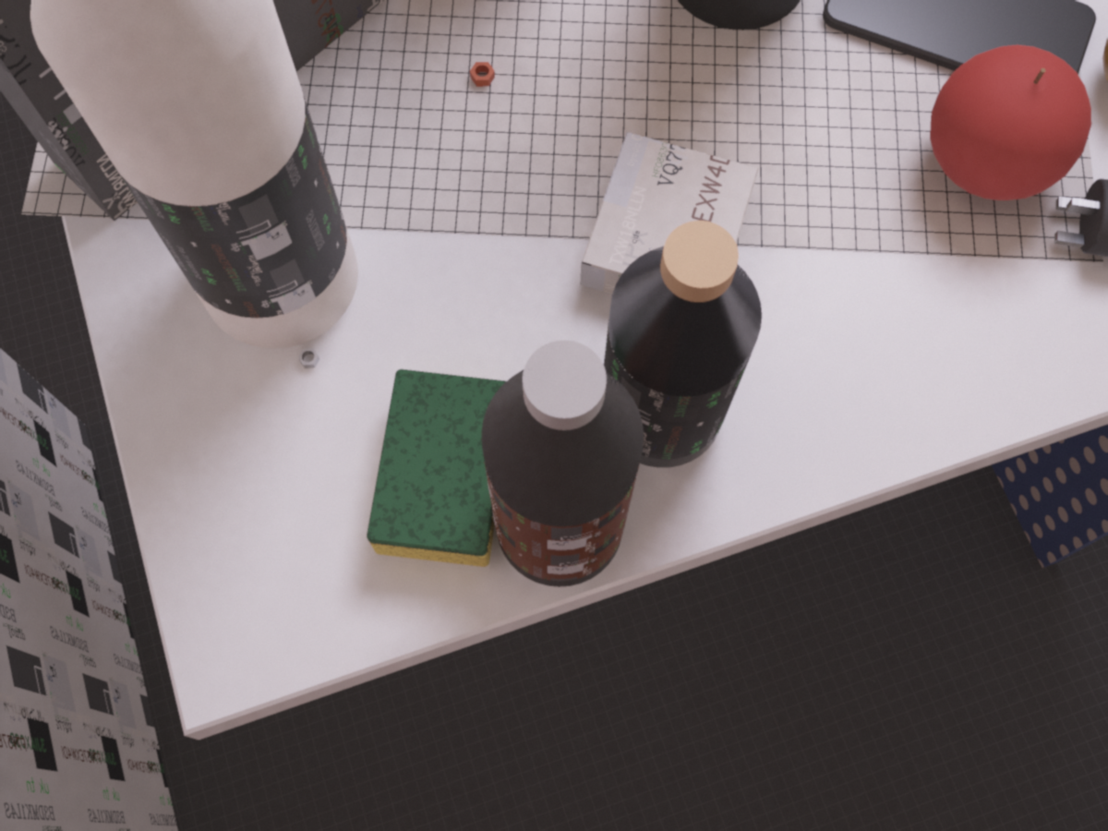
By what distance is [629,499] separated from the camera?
519 mm

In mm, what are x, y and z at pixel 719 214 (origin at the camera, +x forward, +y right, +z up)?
(650, 91, 110)

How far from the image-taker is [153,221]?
0.539 m

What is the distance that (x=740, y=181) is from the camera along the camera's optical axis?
0.657 meters

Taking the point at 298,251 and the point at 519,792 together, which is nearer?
the point at 298,251

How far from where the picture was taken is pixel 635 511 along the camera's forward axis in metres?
0.622

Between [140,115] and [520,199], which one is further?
[520,199]

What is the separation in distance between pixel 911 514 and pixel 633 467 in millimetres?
1018

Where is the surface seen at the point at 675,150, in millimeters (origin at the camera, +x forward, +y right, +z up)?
(664, 68, 148)

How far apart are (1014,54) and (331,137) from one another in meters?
0.383

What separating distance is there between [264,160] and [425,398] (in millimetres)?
159

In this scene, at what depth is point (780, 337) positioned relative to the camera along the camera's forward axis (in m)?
0.656

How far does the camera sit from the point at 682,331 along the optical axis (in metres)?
0.496

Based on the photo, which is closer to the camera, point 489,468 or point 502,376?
point 489,468

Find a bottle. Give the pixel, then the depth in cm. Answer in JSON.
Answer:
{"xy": [561, 464], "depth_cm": 45.4}

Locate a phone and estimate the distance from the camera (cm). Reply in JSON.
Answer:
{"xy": [966, 27], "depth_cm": 71.6}

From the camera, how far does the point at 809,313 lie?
2.169 feet

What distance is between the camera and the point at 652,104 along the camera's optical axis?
70.6cm

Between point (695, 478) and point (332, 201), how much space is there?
0.769ft
